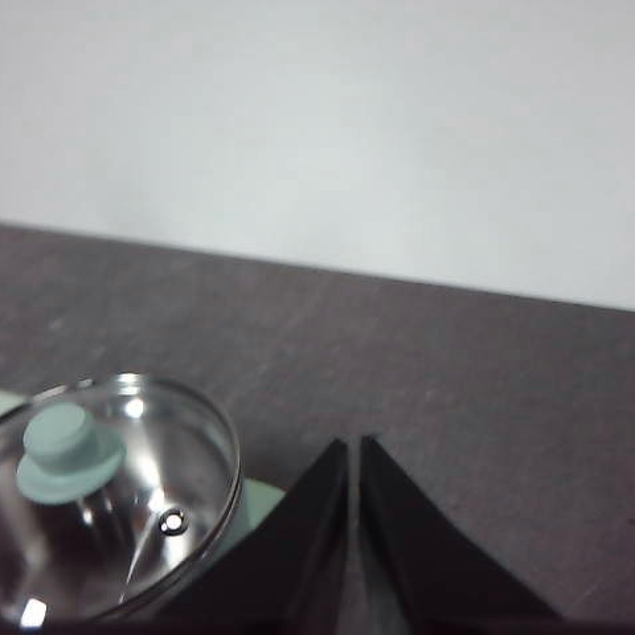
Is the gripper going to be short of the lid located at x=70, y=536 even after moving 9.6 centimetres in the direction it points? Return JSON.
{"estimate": true}
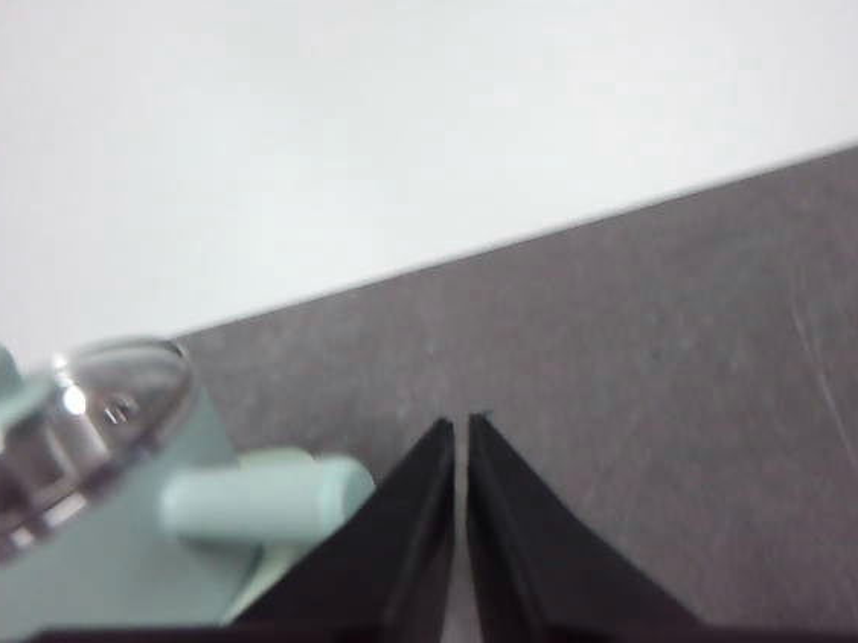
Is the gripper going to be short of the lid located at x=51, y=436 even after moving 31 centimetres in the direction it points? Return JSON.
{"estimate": false}
